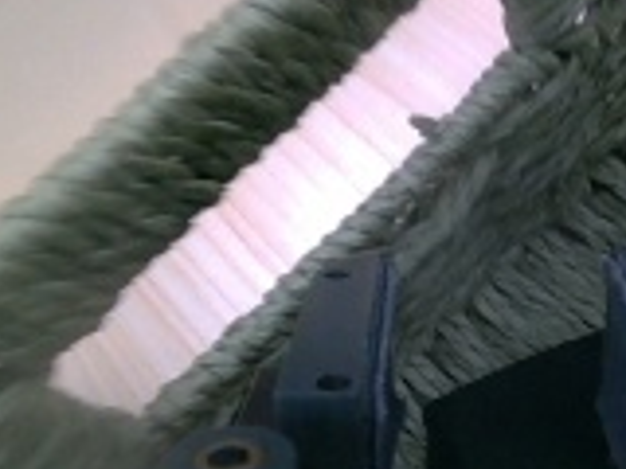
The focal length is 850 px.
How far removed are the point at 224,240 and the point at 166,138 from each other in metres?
0.130

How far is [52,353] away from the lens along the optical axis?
99mm

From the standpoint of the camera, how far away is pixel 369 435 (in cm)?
7.3

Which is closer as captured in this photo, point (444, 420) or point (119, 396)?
point (444, 420)

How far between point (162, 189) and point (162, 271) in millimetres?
131

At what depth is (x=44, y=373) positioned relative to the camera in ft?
0.330

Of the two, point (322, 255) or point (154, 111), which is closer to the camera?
point (154, 111)

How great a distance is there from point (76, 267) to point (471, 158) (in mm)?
69

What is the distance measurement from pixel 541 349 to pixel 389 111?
7.7 centimetres

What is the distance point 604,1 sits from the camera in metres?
0.134

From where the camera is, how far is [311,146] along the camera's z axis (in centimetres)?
22.4

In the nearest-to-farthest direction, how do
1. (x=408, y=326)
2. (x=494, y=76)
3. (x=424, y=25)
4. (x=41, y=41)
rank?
(x=494, y=76), (x=408, y=326), (x=41, y=41), (x=424, y=25)

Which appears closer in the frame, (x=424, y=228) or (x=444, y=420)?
(x=424, y=228)

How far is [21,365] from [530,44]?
0.084m

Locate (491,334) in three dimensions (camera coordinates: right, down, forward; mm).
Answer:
(39, 22, 181)

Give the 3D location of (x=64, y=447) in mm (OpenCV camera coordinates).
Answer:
(-32, 28, 113)

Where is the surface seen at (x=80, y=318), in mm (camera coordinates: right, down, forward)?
(-25, 9, 98)

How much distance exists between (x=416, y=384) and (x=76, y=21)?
0.109 meters

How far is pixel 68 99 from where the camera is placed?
0.209 meters

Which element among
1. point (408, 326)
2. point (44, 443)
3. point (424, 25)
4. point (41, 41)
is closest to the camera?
point (44, 443)

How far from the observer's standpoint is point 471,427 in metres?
0.167

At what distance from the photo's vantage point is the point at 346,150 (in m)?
0.219

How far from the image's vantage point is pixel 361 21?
0.098m
